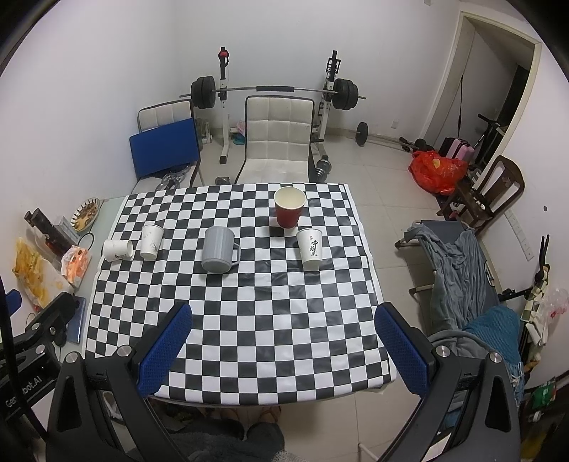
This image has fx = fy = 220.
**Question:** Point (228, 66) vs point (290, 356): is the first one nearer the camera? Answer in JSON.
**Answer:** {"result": false}

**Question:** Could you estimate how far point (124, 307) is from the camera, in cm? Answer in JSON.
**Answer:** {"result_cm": 50.1}

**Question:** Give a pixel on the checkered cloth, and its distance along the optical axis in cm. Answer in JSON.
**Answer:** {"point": [242, 320], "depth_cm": 53.3}

